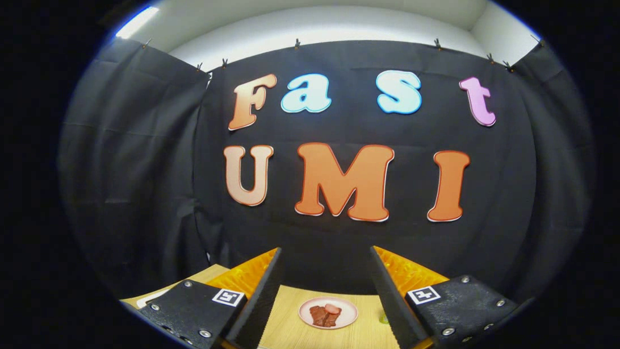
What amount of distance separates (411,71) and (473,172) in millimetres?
589

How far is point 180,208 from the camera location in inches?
35.04

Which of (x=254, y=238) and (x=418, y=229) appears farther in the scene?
(x=254, y=238)

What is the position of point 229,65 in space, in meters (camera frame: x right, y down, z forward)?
(-0.653, -0.960, 1.106)

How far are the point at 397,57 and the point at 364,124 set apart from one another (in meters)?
0.496

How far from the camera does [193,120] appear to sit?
99.7 cm

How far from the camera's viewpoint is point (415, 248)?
0.580 m

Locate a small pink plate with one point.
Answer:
(344, 321)

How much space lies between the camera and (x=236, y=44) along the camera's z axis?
3.925 ft

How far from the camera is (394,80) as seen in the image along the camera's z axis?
0.678 metres

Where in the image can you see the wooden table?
(356,343)

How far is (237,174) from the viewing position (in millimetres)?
899

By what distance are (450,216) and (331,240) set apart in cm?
48.7

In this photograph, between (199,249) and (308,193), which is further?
(199,249)

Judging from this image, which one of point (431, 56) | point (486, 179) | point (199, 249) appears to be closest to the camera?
point (486, 179)

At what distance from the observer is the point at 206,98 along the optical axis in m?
1.050

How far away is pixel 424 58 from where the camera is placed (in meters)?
0.627

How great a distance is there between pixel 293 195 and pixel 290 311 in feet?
1.781

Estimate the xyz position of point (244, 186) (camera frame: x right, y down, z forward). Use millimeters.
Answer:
(-321, 65, 879)
